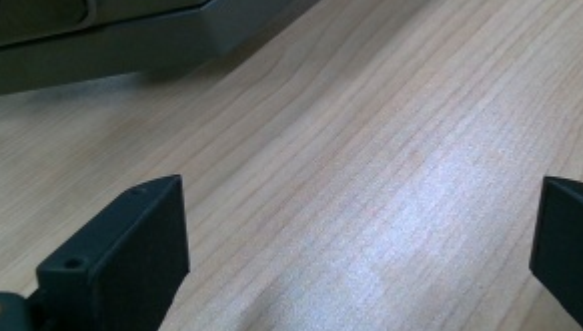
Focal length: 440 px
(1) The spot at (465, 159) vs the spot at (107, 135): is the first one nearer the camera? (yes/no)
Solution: Yes
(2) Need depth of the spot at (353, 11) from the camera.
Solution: 198 mm
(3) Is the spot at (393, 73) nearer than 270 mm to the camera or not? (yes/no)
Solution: Yes
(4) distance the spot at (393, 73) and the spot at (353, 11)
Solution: 47 mm
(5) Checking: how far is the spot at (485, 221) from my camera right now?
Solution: 126 mm
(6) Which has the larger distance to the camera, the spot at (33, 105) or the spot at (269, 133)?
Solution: The spot at (33, 105)
